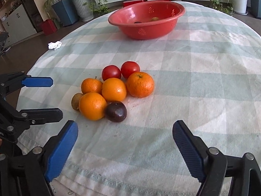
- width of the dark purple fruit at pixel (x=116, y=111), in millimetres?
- 29 millimetres, roughly.
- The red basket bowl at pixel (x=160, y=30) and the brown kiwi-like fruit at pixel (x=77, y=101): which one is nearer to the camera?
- It looks like the brown kiwi-like fruit is nearer.
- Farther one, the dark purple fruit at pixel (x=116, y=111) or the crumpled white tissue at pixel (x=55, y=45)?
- That's the crumpled white tissue.
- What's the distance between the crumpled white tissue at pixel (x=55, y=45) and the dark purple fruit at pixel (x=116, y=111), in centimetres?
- 37.1 centimetres or so.
